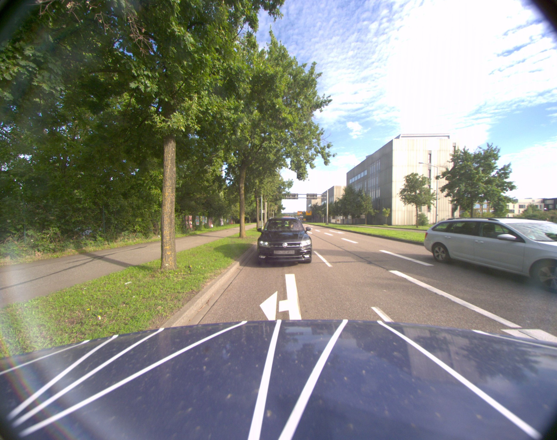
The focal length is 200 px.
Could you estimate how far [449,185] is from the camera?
79.1ft

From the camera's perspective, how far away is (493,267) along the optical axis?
15.7 ft

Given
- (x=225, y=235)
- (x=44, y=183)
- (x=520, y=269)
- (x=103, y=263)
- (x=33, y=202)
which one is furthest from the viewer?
(x=225, y=235)

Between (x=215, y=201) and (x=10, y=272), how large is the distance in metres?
20.1

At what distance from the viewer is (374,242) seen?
1347 centimetres

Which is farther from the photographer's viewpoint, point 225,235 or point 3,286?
point 225,235

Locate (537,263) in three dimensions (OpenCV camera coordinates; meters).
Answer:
(5.22, 0.84, 3.95)

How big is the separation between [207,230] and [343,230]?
1642 cm

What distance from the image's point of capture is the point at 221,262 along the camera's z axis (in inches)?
274

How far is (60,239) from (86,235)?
80 cm

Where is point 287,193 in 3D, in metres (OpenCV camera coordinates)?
(1.31, -4.92, 33.19)

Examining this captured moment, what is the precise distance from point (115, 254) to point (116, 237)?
1824 mm

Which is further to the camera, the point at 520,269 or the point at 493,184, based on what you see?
the point at 493,184

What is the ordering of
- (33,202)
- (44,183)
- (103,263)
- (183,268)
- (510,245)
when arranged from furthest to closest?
(44,183) → (33,202) → (103,263) → (183,268) → (510,245)

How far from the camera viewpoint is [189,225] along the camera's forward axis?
1814 centimetres

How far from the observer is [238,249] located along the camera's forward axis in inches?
389

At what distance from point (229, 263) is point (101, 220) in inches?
263

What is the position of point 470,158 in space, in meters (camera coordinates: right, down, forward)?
(22.75, -7.66, 23.37)

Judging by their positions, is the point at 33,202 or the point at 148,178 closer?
the point at 33,202

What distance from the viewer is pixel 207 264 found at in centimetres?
674

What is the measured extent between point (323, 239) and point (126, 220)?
12451 mm

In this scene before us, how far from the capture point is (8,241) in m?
5.89

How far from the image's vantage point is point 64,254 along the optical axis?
7127mm
